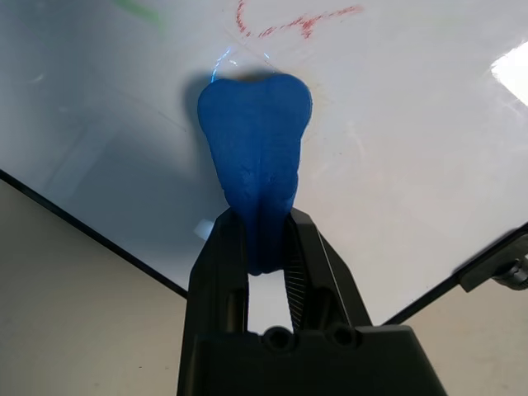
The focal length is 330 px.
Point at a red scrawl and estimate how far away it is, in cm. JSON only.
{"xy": [305, 22], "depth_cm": 12.2}
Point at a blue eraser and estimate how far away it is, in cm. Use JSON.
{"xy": [253, 123], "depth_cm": 11.3}
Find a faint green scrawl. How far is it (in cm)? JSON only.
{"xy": [147, 14], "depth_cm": 12.3}
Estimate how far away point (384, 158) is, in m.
0.146
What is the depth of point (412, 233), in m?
0.164
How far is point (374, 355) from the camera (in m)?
0.064
